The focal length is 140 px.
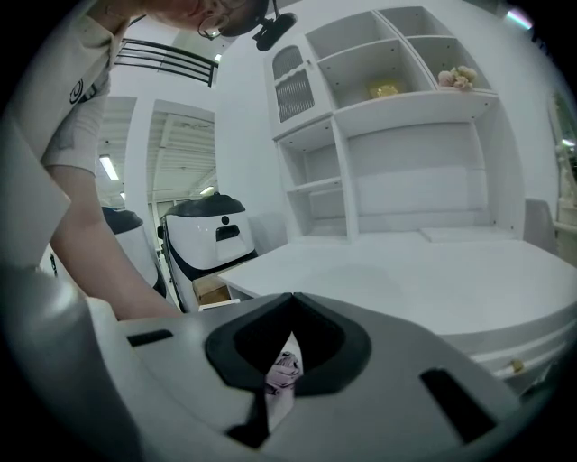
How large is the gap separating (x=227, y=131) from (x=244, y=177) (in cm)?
62.8

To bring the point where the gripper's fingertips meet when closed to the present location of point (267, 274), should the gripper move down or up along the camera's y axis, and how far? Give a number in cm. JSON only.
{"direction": "down", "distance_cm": 6.4}

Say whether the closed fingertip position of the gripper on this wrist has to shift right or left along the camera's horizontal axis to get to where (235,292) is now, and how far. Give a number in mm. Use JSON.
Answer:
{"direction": "left", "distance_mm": 156}

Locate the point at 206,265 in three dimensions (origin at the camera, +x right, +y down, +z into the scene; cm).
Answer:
(-44.7, 19.2, 63.9)

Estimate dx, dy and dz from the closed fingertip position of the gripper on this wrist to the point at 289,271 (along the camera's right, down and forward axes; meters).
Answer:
(0.004, 0.056, 0.241)

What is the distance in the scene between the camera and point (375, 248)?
398 mm

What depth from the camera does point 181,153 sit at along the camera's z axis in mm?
2242

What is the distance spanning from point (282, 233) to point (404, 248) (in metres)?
0.74

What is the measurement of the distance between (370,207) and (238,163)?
112.2 centimetres

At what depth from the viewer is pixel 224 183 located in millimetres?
1328

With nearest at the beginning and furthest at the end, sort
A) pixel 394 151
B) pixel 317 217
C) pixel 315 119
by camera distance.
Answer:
pixel 315 119, pixel 394 151, pixel 317 217

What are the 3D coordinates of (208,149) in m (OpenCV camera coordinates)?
(-1.781, -1.737, 2.449)

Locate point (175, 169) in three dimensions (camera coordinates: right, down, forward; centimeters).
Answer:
(-303.2, -158.2, 277.6)

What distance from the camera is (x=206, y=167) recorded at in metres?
3.29

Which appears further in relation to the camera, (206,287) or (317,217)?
(317,217)

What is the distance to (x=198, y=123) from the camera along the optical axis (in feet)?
5.21

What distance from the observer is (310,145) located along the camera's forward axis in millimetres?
636

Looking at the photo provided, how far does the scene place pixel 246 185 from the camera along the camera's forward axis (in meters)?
1.11

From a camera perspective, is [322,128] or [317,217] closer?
[322,128]

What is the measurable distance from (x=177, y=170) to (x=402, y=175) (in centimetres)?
446.3

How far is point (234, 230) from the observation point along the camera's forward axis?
810mm

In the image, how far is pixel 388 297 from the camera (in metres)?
0.18

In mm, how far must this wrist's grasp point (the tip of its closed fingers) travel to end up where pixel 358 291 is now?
179

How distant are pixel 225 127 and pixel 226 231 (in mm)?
1214

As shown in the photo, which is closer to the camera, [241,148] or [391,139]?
[391,139]

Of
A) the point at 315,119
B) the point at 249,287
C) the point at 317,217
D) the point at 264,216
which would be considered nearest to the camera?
the point at 249,287

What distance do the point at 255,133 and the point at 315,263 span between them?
107.9 centimetres
